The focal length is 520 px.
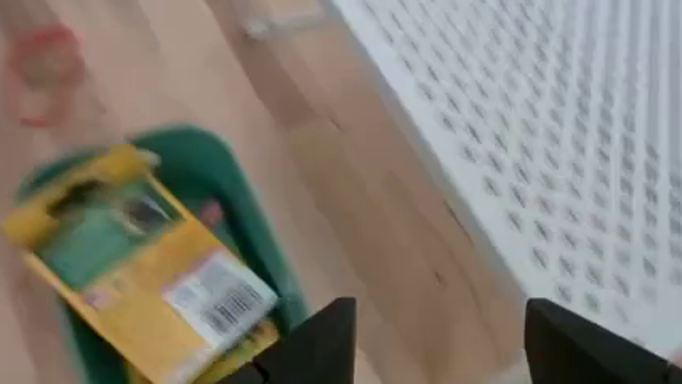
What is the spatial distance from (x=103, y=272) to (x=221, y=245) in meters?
0.056

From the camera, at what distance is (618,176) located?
20.9 cm

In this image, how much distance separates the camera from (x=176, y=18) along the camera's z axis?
1.308 ft

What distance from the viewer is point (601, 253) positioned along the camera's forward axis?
19.0 centimetres

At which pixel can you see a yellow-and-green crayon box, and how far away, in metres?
(143,285), 0.260 metres

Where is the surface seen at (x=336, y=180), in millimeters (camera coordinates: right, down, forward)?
(-2, -7, 350)

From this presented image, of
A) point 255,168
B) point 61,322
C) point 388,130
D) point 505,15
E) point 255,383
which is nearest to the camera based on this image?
point 255,383

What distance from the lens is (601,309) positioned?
0.178m

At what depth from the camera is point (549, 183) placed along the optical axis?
0.667 feet

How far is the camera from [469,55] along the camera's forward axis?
0.231 metres

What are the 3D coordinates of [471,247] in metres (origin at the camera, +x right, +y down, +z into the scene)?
(0.087, 0.037, 0.338)

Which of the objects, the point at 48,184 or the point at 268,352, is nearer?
the point at 268,352

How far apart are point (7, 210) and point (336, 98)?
213 millimetres

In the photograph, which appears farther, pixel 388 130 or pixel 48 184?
pixel 388 130

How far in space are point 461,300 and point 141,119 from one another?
0.237 metres

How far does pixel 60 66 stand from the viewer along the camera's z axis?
1.204 feet

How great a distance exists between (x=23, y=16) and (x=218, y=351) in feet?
0.916

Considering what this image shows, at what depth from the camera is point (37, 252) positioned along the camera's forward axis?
10.06 inches
